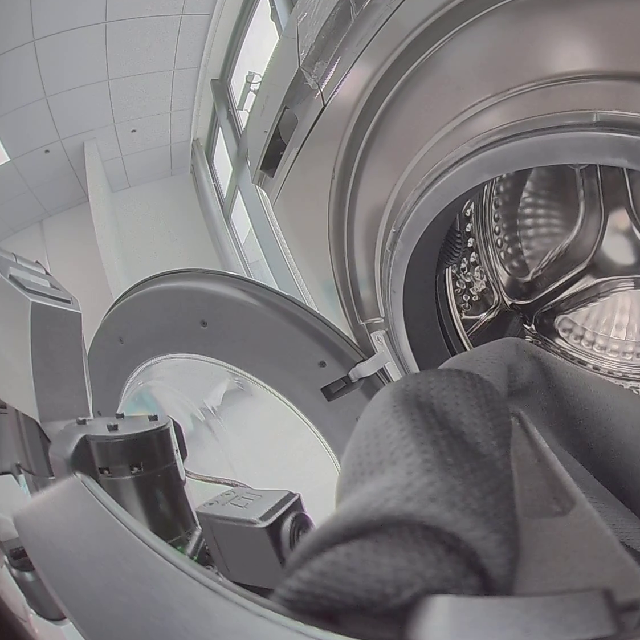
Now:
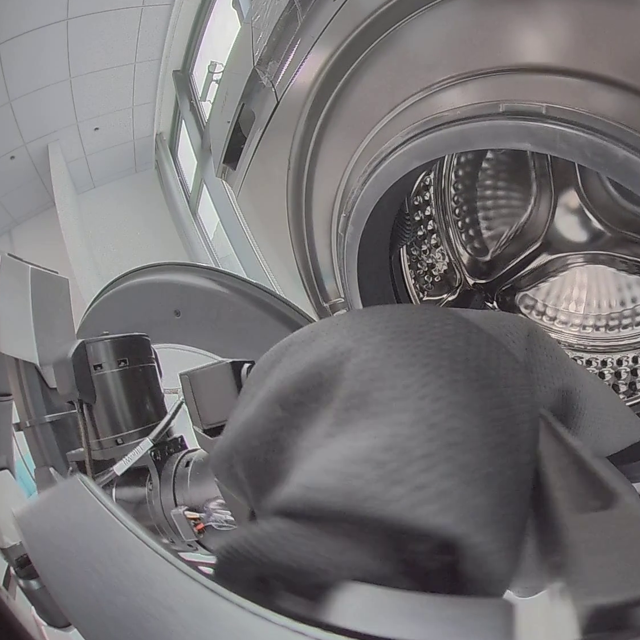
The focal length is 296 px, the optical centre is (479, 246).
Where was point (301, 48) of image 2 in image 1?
[352, 50]
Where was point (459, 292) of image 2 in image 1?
[497, 312]
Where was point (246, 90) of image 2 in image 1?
[289, 94]
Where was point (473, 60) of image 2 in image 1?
[553, 64]
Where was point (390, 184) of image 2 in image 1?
[452, 198]
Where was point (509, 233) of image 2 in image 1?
[552, 254]
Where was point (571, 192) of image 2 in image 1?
[621, 212]
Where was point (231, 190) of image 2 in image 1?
[266, 197]
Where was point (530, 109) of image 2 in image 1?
[619, 120]
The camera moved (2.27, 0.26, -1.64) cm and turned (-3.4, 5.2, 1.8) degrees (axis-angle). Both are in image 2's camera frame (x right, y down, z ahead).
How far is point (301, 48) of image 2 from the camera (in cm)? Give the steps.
Match in image 1: (352, 50)
Lens distortion: too large to triangulate
Estimated depth ≈ 16.3 cm
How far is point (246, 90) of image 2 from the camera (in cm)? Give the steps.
Match in image 1: (289, 94)
Lens distortion: too large to triangulate
Estimated depth ≈ 20.3 cm
